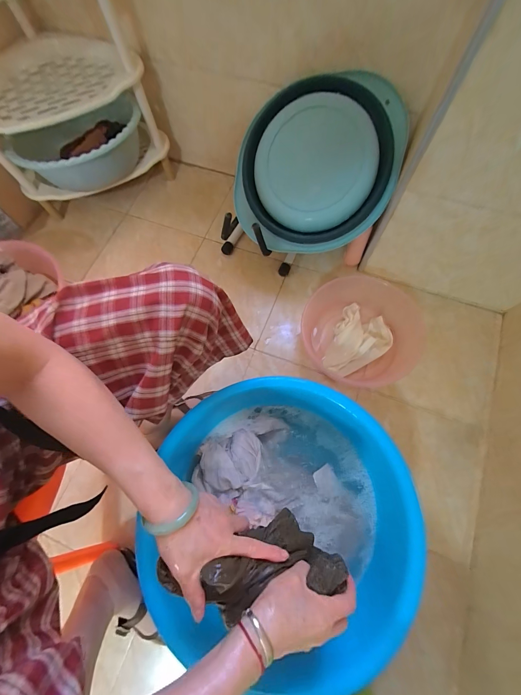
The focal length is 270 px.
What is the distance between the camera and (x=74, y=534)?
2.210ft

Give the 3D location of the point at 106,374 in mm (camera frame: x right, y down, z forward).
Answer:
(-205, 37, 367)

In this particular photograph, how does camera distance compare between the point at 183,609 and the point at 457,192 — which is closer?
the point at 183,609

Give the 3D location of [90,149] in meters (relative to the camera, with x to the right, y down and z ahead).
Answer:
(-0.435, -0.507, 0.704)

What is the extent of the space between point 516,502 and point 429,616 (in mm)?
293

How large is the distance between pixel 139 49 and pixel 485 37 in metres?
0.797

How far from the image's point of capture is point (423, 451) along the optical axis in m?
0.666

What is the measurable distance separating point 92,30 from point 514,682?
156.1 centimetres

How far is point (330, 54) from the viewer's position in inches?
26.37

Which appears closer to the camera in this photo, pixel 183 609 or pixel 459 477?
pixel 183 609

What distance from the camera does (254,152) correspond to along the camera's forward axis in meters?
0.672

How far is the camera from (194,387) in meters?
0.736

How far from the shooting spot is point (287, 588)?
0.315 m

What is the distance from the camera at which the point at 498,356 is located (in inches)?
28.69

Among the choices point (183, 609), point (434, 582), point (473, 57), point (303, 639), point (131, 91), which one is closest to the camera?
point (303, 639)

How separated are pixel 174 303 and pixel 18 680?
0.424 metres

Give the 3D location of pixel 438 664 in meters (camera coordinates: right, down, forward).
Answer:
(0.342, 0.605, 0.526)

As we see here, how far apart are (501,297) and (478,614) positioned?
71.9cm

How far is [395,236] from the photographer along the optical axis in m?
0.688

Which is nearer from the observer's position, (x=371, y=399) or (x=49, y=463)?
(x=49, y=463)

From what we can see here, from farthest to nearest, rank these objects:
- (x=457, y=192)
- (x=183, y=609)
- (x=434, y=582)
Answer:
(x=434, y=582) → (x=457, y=192) → (x=183, y=609)

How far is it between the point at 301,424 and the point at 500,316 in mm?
653

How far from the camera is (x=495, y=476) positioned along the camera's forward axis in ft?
1.985
